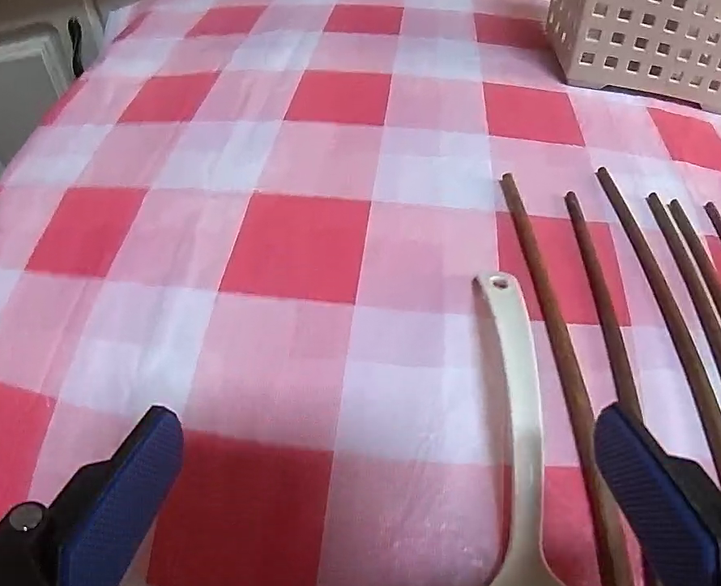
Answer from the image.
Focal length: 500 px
1. Of the chopsticks located at (680, 328) and the surface at (18, 271), which has the smaller depth?
The chopsticks located at (680, 328).
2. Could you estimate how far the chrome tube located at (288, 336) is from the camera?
I don't see a chrome tube.
3. Give a pixel on the checked table, and its distance along the optical axis in inches.
(262, 160), 9.6 inches
4. What's the distance from my viewpoint to the surface at (98, 489)?
3.1 inches.
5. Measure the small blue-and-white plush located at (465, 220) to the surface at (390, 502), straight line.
I don't see a small blue-and-white plush.
